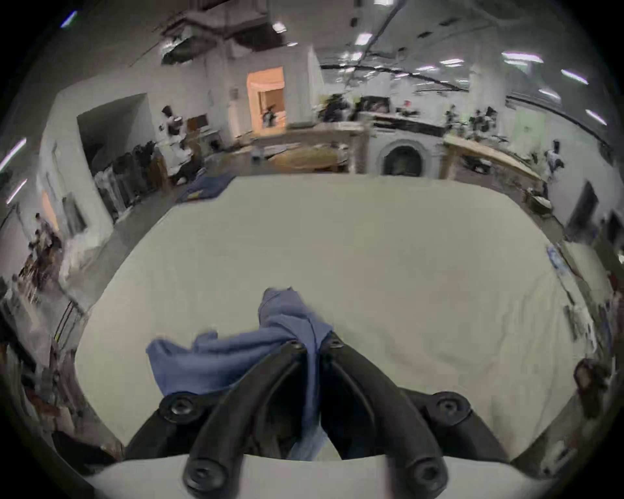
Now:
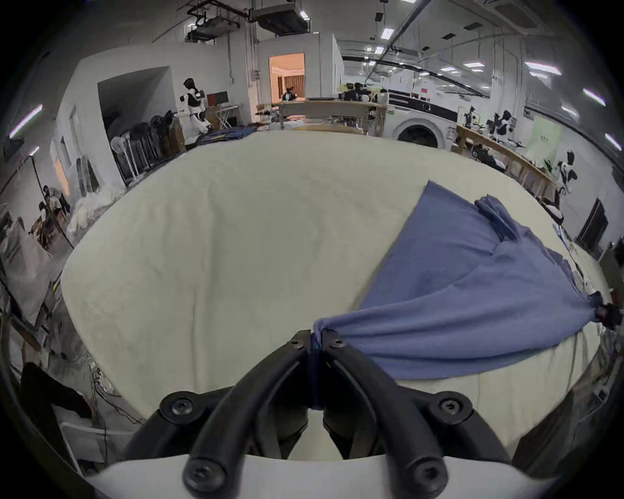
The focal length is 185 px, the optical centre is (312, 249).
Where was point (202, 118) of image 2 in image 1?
[183, 146]
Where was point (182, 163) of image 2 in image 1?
[161, 239]
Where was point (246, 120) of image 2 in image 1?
[227, 143]
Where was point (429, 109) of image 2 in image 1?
[414, 128]
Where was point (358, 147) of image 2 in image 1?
[342, 206]
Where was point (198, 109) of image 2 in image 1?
[178, 137]
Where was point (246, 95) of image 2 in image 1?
[225, 116]
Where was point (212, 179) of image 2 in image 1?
[194, 281]
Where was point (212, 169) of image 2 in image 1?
[192, 259]
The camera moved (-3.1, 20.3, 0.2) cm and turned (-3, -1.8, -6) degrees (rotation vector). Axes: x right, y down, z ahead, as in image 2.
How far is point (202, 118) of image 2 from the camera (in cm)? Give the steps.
Same point in image 1: (183, 146)
Lens distortion: too large to triangulate
Depth by eye ~ 242.1 cm
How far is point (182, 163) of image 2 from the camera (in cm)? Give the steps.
Same point in image 1: (161, 239)
Lens distortion: too large to triangulate
Depth by eye ~ 54.1 cm
